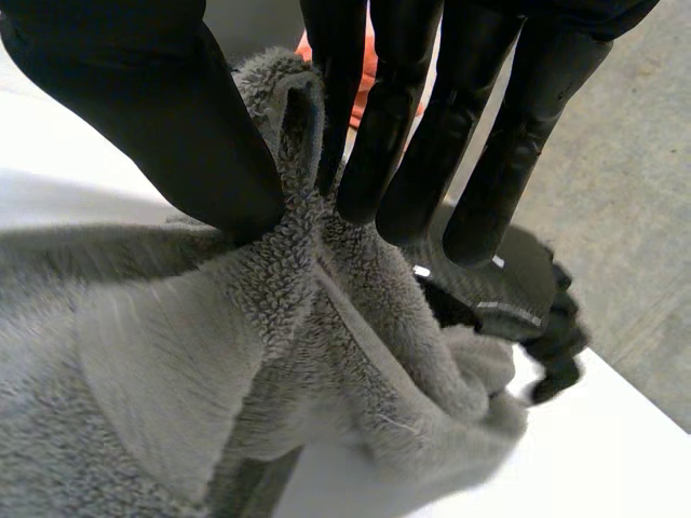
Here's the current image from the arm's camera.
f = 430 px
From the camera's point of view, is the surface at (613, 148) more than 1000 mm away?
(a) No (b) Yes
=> a
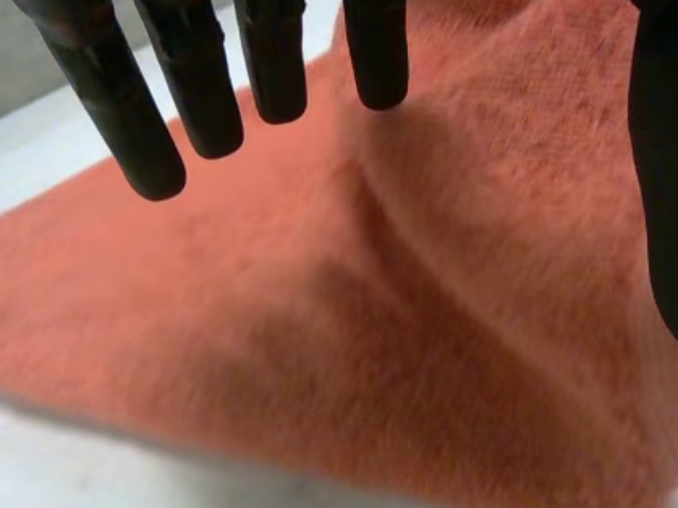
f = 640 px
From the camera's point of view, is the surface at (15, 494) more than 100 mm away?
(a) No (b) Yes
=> b
